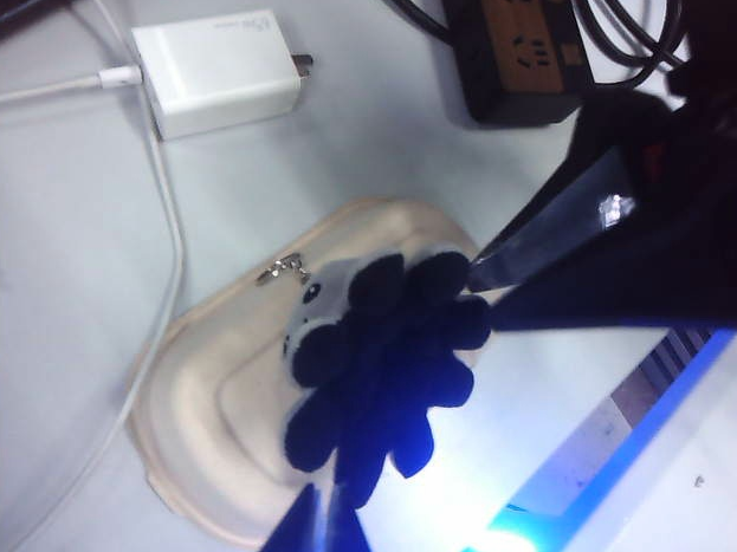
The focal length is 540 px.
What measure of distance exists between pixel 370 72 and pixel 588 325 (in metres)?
0.21

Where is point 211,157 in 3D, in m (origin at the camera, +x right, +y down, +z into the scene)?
(-0.078, -0.059, 0.270)

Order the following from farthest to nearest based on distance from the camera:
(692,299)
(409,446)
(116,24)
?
(116,24), (409,446), (692,299)

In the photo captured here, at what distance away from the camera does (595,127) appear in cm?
20.2

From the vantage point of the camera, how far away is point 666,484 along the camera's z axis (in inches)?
12.63

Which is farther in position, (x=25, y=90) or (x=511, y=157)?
(x=511, y=157)

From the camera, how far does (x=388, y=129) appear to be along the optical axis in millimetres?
309

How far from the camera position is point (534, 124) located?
347mm

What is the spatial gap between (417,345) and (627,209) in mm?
92

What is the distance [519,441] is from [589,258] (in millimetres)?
167

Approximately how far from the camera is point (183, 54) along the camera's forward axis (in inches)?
9.61

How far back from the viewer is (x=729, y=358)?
36.1 cm

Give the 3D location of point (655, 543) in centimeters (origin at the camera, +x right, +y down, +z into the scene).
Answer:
(16.7, 15.5, 30.9)

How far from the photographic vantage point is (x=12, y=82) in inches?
9.68

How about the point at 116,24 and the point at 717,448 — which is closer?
the point at 116,24

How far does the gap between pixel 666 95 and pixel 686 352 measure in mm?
188

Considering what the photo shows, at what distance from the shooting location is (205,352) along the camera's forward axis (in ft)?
0.67

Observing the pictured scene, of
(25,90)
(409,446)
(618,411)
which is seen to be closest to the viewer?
(409,446)

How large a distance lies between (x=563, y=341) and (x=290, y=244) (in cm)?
17.2

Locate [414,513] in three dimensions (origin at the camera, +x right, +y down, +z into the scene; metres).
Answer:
(0.023, 0.118, 0.267)

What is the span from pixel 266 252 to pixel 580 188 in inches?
5.90

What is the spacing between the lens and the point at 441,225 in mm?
252

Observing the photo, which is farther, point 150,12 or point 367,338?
point 150,12
